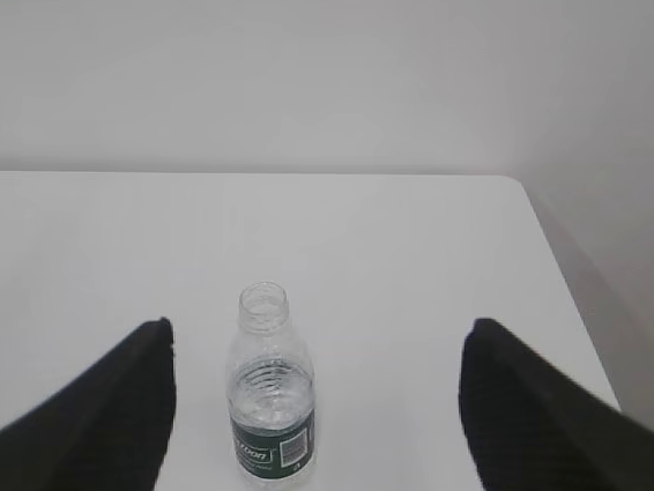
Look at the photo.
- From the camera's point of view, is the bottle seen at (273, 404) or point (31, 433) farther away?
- the bottle seen at (273, 404)
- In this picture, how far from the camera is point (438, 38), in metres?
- 0.635 metres
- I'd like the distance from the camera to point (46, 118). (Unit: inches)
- 28.7 inches
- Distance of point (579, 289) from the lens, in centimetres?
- 89.8 centimetres
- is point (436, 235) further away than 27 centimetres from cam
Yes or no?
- yes
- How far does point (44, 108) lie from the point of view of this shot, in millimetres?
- 717 millimetres
